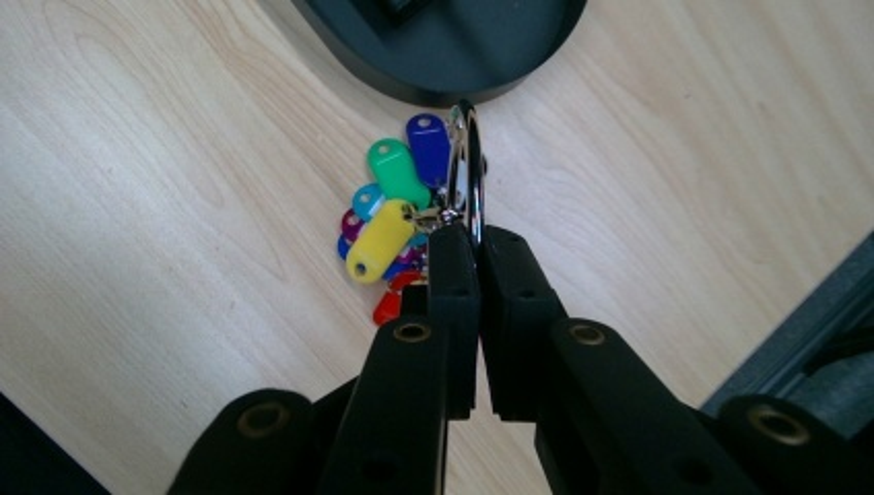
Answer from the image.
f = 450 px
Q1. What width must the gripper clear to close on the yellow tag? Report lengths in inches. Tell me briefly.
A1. About 0.8 in across.

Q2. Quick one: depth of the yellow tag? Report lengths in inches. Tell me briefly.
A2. 8.8 in from the camera.

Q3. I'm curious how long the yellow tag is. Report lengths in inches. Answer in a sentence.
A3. It measures roughly 1.7 in.

